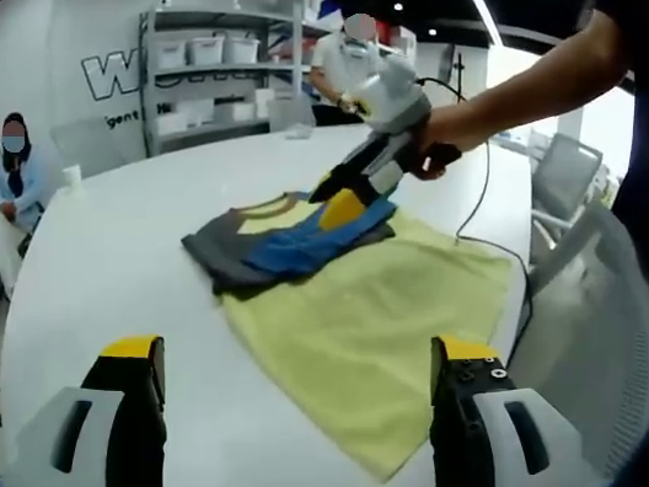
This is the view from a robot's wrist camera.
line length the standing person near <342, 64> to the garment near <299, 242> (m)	1.547
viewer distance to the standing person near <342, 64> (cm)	139.5
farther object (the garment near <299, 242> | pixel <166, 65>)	pixel <166, 65>
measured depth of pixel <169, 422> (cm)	14.5
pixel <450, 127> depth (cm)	24.1
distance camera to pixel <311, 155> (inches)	32.7
